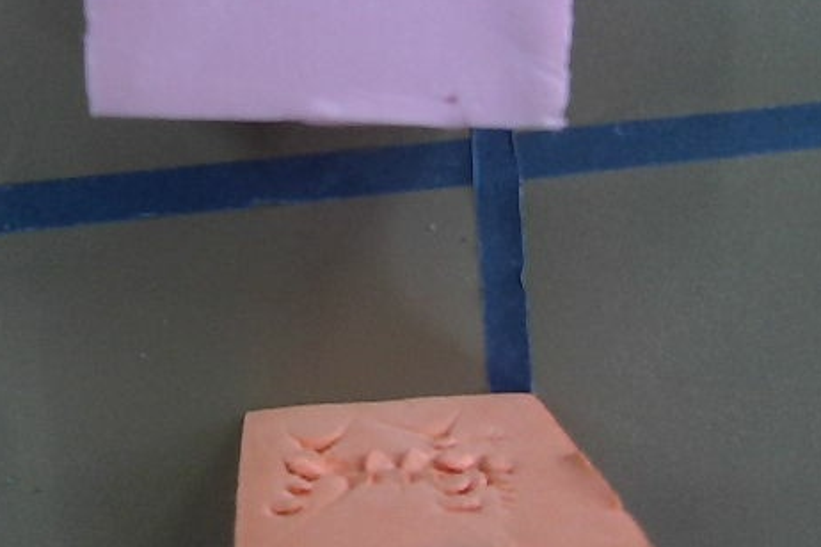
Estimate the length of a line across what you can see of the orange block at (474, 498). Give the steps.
True span ≈ 6.0 cm
Edge pixels: (237, 498), (617, 498)
Span in pixels = 617 - 237 = 380 px
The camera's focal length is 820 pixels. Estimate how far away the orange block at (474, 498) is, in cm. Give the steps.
Depth = focal length · true span / span in pixels = 820 · 6.0 / 380 = 12.9 cm
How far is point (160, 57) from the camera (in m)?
0.103
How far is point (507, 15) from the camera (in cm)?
10.5
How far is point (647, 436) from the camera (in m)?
0.179
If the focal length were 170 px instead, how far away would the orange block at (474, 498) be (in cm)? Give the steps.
Depth = focal length · true span / span in pixels = 170 · 6.0 / 380 = 2.7 cm
